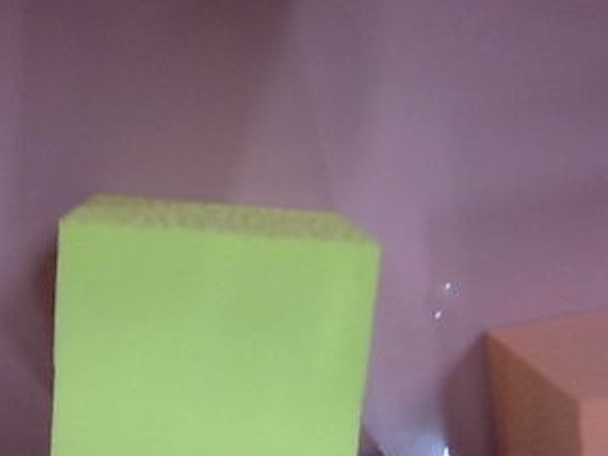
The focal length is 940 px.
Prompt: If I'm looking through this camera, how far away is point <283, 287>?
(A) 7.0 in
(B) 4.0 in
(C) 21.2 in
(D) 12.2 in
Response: A

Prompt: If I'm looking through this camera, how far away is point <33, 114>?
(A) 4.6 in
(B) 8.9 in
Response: B

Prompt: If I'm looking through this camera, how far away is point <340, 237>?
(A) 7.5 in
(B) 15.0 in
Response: A

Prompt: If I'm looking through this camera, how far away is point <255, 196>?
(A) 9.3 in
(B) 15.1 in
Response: A

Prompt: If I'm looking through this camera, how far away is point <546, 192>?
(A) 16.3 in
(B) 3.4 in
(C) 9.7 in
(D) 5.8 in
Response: C

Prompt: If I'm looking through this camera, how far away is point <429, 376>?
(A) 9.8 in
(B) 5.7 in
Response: A

